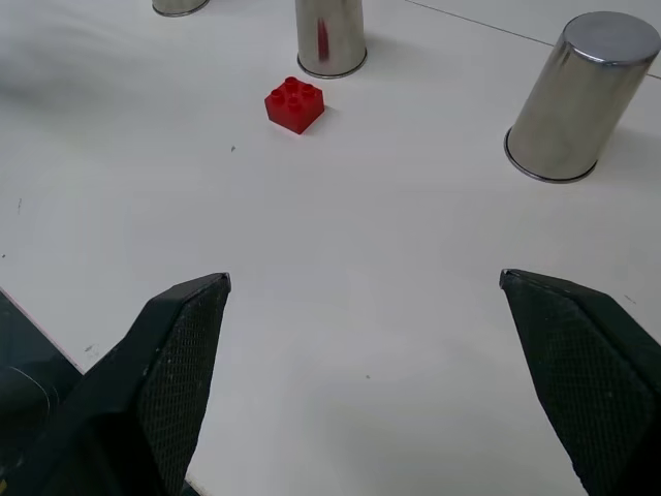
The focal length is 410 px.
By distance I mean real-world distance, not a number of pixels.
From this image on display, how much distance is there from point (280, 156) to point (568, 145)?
0.187 metres

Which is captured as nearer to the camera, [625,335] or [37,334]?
[625,335]

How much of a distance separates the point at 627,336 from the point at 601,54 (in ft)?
0.673

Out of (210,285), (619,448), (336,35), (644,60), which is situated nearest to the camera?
(619,448)

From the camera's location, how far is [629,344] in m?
0.065

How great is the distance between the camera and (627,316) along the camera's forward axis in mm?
72

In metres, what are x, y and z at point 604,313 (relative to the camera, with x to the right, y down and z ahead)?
(0.050, 0.012, 0.072)

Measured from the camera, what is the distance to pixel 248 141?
30.1 cm

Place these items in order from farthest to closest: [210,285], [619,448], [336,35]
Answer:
[336,35] → [210,285] → [619,448]

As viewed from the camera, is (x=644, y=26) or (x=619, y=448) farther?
(x=644, y=26)

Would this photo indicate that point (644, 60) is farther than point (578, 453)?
Yes

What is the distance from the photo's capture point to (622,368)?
0.205ft

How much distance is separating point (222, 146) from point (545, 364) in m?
0.267

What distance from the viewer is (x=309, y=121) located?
0.990ft

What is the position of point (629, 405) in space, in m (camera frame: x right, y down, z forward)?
(0.046, 0.024, 0.061)

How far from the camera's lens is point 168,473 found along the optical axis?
0.065 metres

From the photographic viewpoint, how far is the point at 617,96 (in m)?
0.220

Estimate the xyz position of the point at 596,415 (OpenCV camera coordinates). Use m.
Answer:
(0.045, 0.028, 0.067)

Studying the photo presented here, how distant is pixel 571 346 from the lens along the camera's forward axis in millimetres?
74

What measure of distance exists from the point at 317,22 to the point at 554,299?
0.938 feet

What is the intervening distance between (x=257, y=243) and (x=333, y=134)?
0.341 feet

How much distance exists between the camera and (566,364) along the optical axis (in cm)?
7.5

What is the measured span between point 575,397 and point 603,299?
19mm
